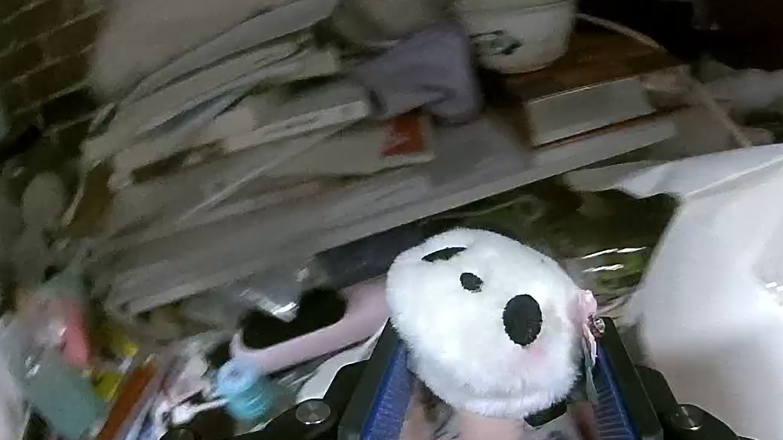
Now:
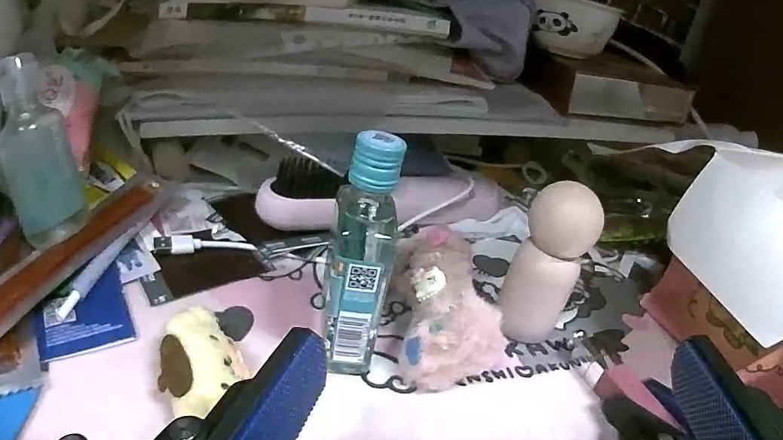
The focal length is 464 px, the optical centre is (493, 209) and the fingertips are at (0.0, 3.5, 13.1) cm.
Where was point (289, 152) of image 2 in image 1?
[245, 303]
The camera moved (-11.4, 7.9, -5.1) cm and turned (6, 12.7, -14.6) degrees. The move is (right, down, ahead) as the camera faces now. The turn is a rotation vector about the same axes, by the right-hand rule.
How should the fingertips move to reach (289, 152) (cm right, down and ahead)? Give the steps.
Match in image 1: (245, 303)
Lens distortion: too large to triangulate
Depth by eye ≈ 29.2 cm
Right of the camera ≈ -13.8 cm
Down from the camera ≈ -3.9 cm
Offset = (right, down, depth) − fingertips = (-13.8, -3.9, 29.2) − (0.0, 3.5, 13.1) = (-13.8, -7.4, 16.1) cm
Between the fingers? no
